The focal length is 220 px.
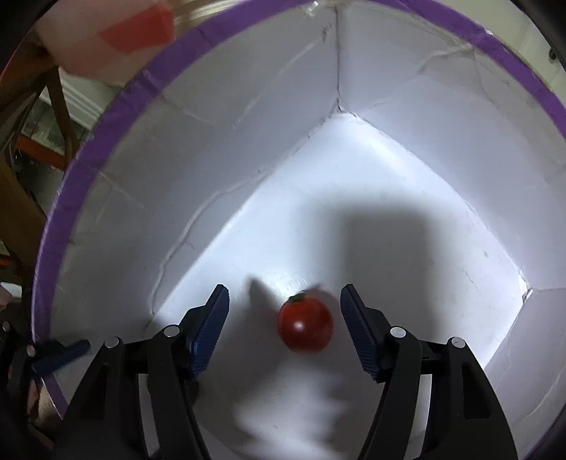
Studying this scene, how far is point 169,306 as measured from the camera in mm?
145

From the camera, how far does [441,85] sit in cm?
6.4

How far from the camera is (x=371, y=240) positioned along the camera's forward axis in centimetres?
12.3

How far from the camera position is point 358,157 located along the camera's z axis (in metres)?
0.134

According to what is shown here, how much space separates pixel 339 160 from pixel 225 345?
147 millimetres

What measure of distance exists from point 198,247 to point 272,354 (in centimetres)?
8.7

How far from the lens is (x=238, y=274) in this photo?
13.8 centimetres

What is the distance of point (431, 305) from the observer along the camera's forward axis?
10.7cm

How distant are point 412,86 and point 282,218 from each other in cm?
11.0

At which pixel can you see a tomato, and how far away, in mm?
(305, 325), 103 mm

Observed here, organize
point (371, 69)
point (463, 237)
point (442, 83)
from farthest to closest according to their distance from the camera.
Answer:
point (463, 237) → point (371, 69) → point (442, 83)

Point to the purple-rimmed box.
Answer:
[106,124]

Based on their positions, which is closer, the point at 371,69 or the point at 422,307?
the point at 371,69

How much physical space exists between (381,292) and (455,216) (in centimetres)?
7.4

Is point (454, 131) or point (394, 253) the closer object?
point (454, 131)

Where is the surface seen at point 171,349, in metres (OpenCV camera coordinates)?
(-0.039, 0.040, 0.061)

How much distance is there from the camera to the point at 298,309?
10.7cm

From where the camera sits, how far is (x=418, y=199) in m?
0.121

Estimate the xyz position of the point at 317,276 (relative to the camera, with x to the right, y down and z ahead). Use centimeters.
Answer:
(2.0, 2.4, 12.7)
